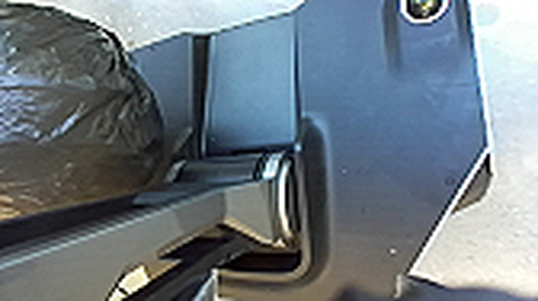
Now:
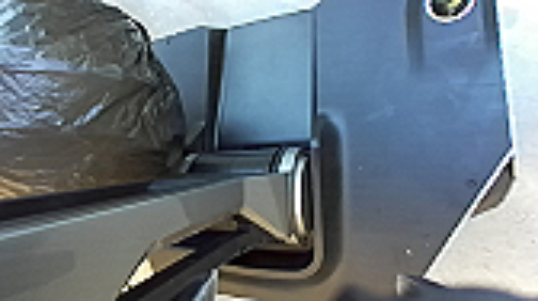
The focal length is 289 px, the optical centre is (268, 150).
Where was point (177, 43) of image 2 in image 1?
[162, 49]
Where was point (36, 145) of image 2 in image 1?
[16, 157]
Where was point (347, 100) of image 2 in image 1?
[330, 101]
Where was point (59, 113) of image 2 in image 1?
[36, 125]
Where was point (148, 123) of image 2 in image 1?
[126, 129]
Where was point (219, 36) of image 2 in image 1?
[203, 42]
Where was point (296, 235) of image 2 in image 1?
[283, 238]
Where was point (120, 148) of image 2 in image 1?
[101, 157]
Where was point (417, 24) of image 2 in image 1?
[394, 26]
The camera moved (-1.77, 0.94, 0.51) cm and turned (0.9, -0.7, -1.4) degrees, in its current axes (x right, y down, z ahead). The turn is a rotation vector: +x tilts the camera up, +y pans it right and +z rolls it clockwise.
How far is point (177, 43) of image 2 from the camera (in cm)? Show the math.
Same point in image 1: (162, 49)
Lens distortion: small
Corrected for the turn = (162, 49) rotated by (-0.9, 0.7, 1.4) degrees = (169, 52)
Shift in y = 52 - 43 = 9 px, too small to triangulate
Depth: about 55.0 cm
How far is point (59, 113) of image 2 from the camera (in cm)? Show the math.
Same point in image 1: (36, 125)
Lens distortion: small
Corrected for the turn = (36, 125) rotated by (-0.9, 0.7, 1.4) degrees = (43, 124)
Shift in x = 43 - 59 = -16 px
Pixels from centre = 43 - 268 = -225 px
Depth = (focal length * move right - pixels from centre * move ahead) / shift = (289 * (-1.77) - (-225) * 0.51) / (-16) = (-511.53 - (-114.75)) / (-16) = -396.78 / (-16) = 24.8 cm
